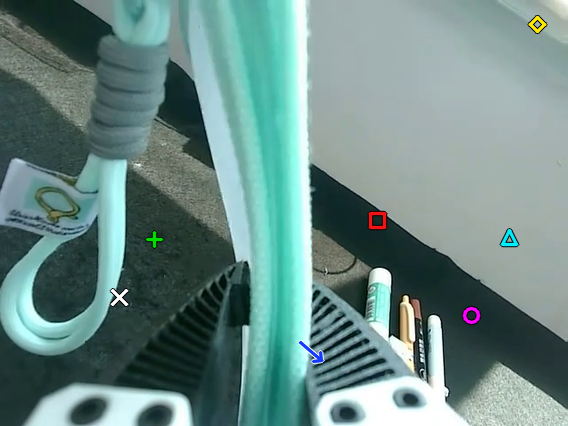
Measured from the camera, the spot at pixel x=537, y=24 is 365 mm away.
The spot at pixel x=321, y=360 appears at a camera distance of 90 mm.
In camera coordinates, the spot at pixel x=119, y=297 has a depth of 255 mm.
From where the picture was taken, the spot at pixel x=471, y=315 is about 410 mm away.
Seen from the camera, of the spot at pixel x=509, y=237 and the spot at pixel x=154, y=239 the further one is the spot at pixel x=509, y=237.
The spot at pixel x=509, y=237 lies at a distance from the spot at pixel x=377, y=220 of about 145 mm.
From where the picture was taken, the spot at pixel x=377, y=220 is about 467 mm away.
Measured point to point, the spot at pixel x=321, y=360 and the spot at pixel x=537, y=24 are 408 mm apart.
